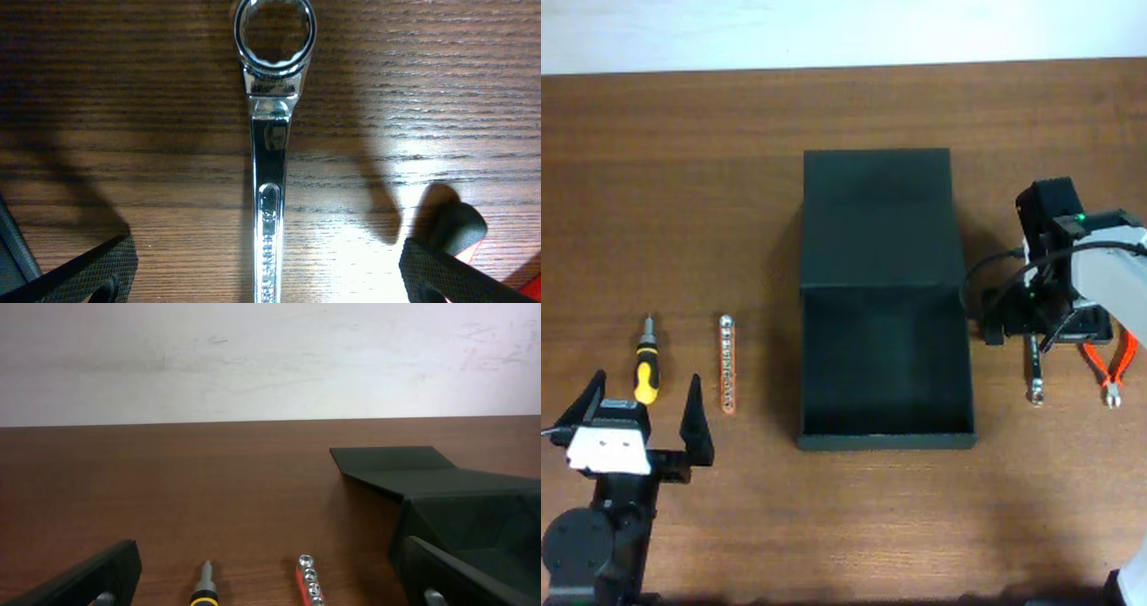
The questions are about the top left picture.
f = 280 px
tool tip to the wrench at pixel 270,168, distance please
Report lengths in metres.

0.032 m

